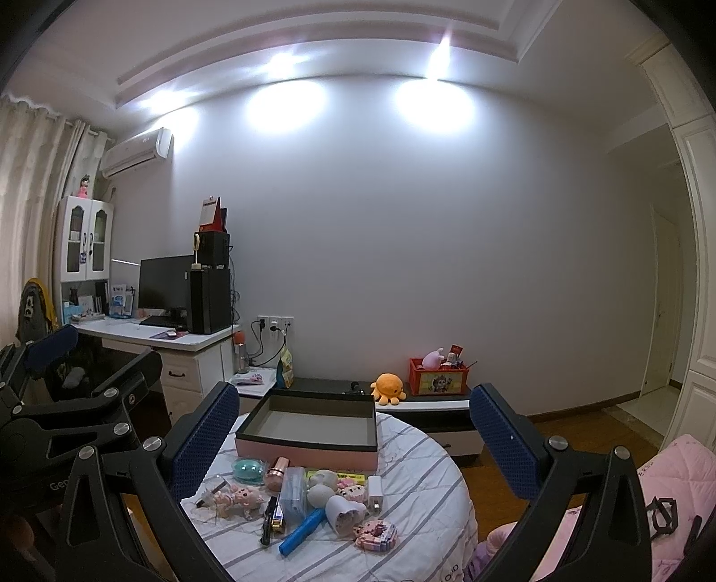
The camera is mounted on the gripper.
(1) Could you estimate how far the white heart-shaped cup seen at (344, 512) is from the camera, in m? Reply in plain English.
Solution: From the viewpoint of this photo, the white heart-shaped cup seen at (344, 512) is 0.30 m away.
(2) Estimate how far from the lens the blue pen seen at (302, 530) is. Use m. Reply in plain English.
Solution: The image puts the blue pen seen at (302, 530) at a depth of 0.28 m.
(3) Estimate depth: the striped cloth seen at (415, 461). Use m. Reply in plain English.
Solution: In this image, the depth of the striped cloth seen at (415, 461) is roughly 0.48 m.
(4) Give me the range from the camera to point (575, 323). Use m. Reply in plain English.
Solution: The camera sees point (575, 323) at a depth of 1.61 m.
